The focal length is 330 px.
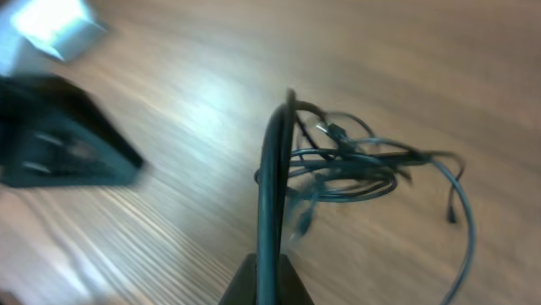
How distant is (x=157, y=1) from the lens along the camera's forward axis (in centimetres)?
59.5

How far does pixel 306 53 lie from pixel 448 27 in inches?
7.77

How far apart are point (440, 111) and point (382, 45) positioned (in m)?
0.124

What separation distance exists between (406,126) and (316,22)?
8.28 inches

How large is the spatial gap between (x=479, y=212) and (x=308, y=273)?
20.6 cm

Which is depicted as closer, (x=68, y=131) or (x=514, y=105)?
(x=68, y=131)

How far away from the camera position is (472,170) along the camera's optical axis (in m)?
0.387

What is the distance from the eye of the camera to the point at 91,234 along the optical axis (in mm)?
475

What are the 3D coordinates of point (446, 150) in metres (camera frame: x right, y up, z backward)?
(0.214, 0.003, -0.401)

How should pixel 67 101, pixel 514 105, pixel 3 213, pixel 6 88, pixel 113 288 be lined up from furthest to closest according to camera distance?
1. pixel 3 213
2. pixel 113 288
3. pixel 514 105
4. pixel 67 101
5. pixel 6 88

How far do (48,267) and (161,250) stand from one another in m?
0.181

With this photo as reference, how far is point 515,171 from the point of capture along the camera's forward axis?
0.377 metres

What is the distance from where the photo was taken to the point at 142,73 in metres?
0.548

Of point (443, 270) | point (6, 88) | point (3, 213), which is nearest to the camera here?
point (6, 88)

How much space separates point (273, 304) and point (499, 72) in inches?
18.46

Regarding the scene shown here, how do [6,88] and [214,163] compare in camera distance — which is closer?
[6,88]

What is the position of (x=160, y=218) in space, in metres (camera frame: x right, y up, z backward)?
(-0.152, -0.091, -0.457)

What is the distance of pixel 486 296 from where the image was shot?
34.6 centimetres

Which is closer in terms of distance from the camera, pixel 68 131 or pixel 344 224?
pixel 68 131

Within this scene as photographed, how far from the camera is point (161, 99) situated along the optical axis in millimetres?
522

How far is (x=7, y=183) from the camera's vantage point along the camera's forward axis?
20.6 cm

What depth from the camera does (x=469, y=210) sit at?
0.371m

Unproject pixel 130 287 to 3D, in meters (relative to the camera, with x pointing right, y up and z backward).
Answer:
(-0.185, -0.178, -0.436)
